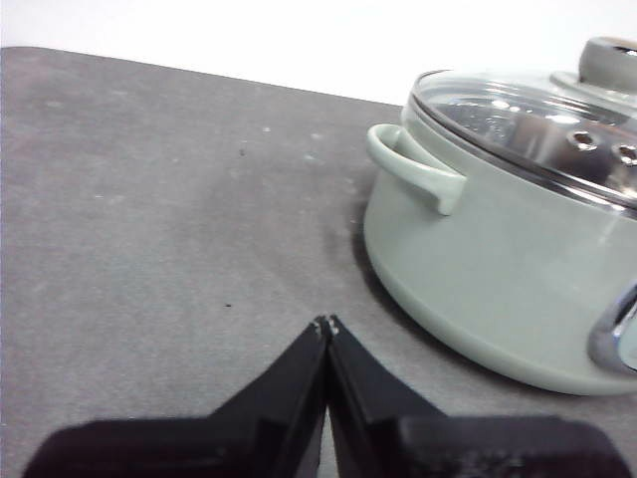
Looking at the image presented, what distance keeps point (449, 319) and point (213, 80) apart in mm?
566

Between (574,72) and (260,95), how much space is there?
47.4cm

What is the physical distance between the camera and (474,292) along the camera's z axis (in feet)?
0.841

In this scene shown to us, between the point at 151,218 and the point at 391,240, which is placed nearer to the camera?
the point at 391,240

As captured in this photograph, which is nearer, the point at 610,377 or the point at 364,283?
the point at 610,377

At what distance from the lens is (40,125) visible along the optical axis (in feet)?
1.492

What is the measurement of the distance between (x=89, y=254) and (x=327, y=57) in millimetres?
539

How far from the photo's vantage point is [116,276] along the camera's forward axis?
303mm

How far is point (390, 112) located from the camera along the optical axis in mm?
737

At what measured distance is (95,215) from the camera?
0.352m

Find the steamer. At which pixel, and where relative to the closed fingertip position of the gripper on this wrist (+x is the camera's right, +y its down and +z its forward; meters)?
[508,280], offset (0.097, -0.005, 0.109)

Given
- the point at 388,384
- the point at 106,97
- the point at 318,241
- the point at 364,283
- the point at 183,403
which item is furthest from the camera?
the point at 106,97

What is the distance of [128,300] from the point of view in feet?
0.941

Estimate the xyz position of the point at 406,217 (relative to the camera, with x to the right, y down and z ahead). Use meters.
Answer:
(0.051, -0.014, 0.284)

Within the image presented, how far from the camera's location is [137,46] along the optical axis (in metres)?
0.673

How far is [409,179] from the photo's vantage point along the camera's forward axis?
0.244 metres

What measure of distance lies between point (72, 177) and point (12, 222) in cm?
7.6

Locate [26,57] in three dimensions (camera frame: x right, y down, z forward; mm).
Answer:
(-405, -247, 612)
